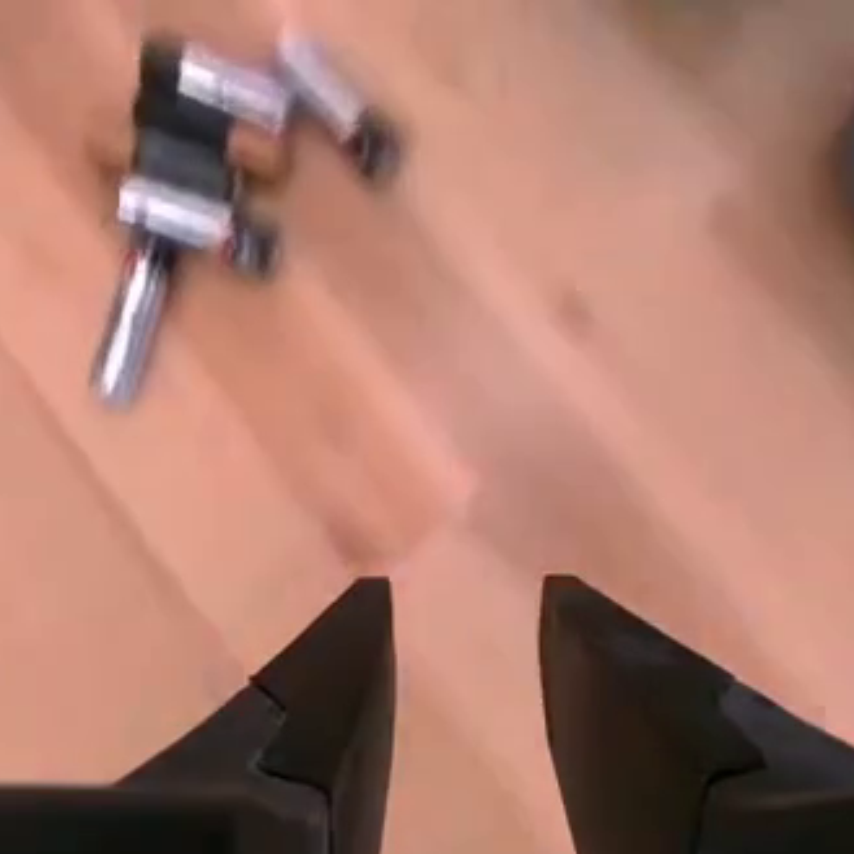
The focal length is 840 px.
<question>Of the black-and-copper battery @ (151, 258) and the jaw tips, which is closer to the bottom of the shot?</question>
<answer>The jaw tips are closer to the bottom edge than the black-and-copper battery @ (151, 258).</answer>
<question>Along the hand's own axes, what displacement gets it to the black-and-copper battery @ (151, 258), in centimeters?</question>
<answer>Move 7.8 centimeters to the left, 2.9 centimeters up and 15.8 centimeters forward.</answer>
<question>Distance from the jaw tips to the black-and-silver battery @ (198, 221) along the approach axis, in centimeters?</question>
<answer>The black-and-silver battery @ (198, 221) is 16.1 centimeters ahead.</answer>
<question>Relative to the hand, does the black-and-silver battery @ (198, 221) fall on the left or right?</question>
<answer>The answer is left.</answer>
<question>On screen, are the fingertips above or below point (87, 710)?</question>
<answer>In the picture, the fingertips are above point (87, 710).</answer>
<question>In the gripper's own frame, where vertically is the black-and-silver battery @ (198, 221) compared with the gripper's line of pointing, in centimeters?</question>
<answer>3.9 centimeters up.</answer>
